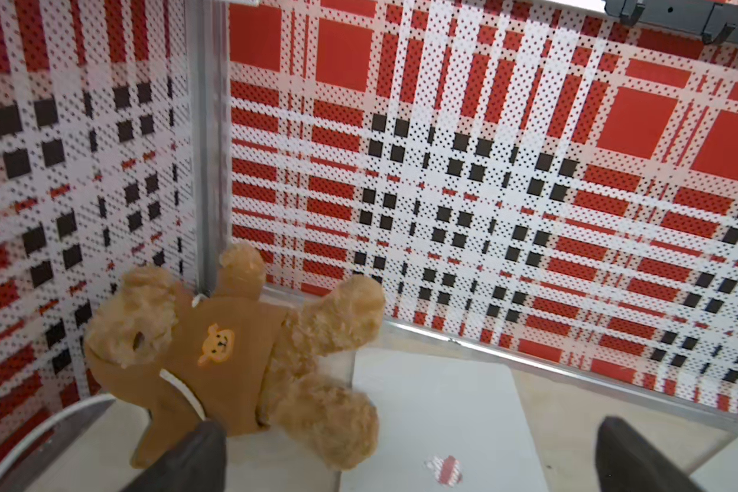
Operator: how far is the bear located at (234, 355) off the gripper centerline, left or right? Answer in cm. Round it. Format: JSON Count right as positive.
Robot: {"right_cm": -17}
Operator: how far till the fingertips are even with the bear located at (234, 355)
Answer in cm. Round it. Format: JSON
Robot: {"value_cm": 23}
